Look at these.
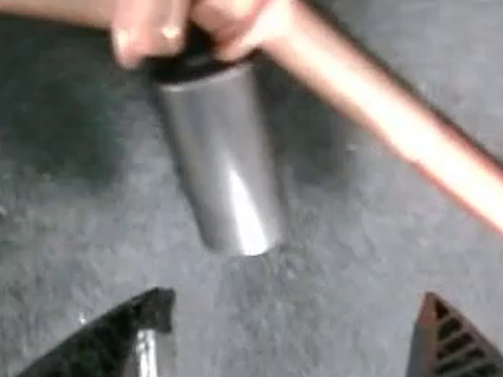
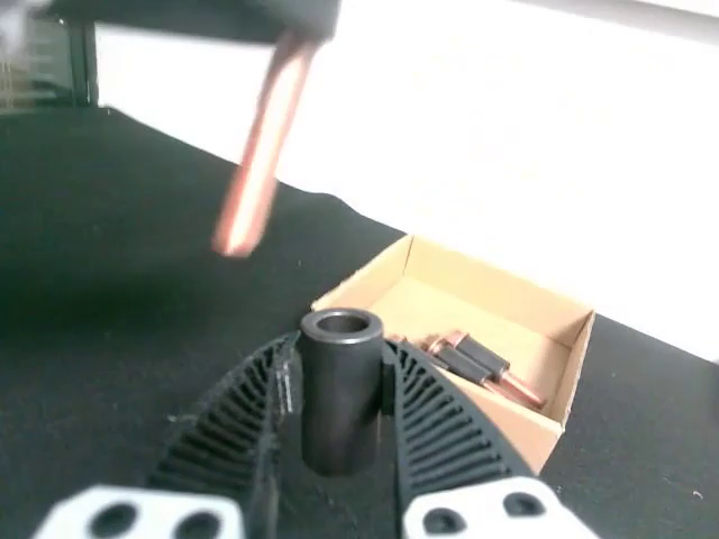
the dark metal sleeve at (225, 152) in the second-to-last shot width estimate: 18 millimetres
